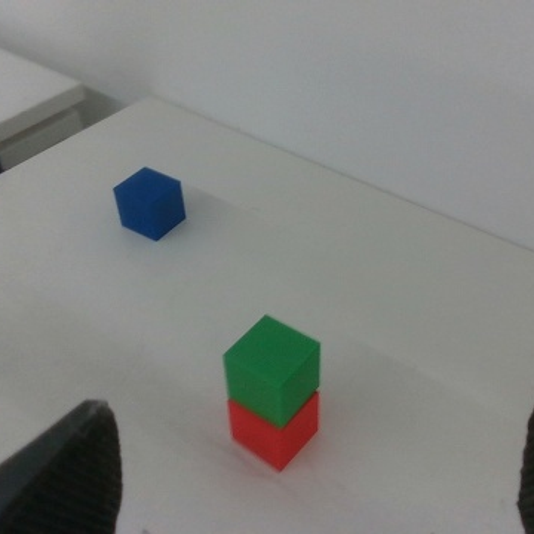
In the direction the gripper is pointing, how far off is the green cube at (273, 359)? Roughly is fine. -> 31 cm
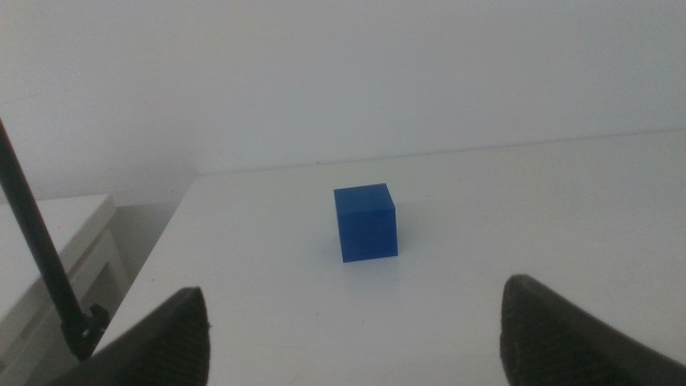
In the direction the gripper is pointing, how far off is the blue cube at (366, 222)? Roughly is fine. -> 28 cm
